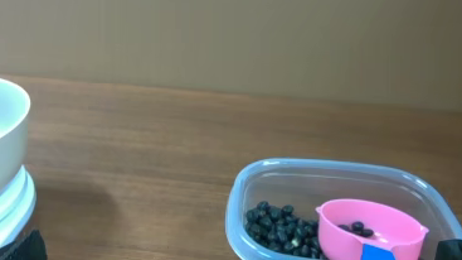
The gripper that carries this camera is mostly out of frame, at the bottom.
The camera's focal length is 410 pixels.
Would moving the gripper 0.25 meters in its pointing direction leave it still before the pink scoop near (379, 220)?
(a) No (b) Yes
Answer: (a) No
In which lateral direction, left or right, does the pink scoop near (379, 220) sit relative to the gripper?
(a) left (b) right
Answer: (b) right
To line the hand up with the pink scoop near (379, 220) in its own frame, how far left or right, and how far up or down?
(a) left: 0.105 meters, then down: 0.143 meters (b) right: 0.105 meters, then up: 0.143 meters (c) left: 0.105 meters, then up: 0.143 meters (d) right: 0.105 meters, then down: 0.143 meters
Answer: (d) right: 0.105 meters, then down: 0.143 meters
